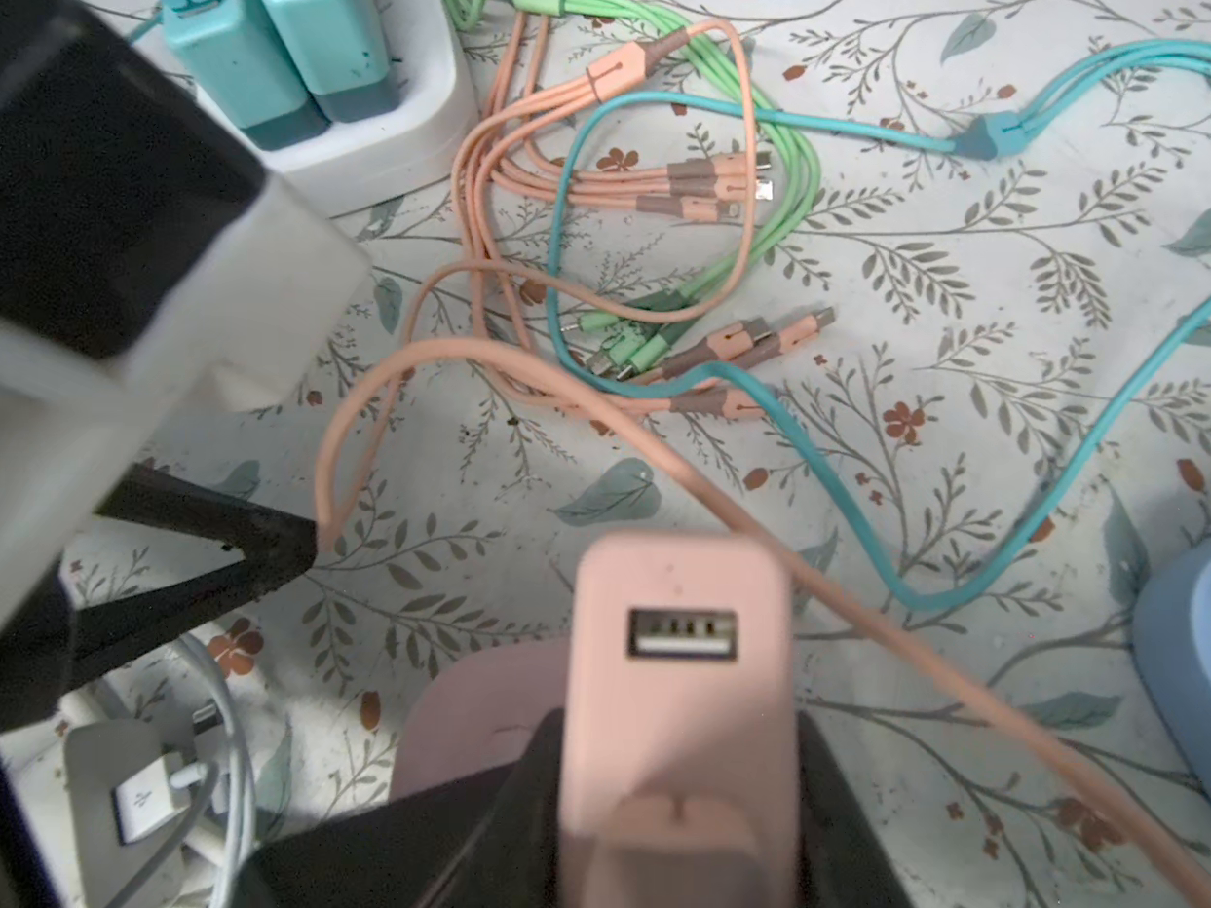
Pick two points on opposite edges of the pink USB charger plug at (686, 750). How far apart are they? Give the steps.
Real size ~ 2.5 cm
Endpoints: (562, 750), (795, 750)
Size in pixels = 795 - 562 = 233 px
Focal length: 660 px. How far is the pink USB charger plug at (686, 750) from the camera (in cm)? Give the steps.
Distance from the camera = focal length * real size / size in pixels = 660 * 2.5 / 233 = 7.1 cm
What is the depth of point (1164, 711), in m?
0.171
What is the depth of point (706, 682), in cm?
7.3
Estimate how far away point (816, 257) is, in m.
0.239
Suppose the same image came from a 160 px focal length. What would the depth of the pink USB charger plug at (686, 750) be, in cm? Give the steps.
Distance from the camera = focal length * real size / size in pixels = 160 * 2.5 / 233 = 1.7 cm
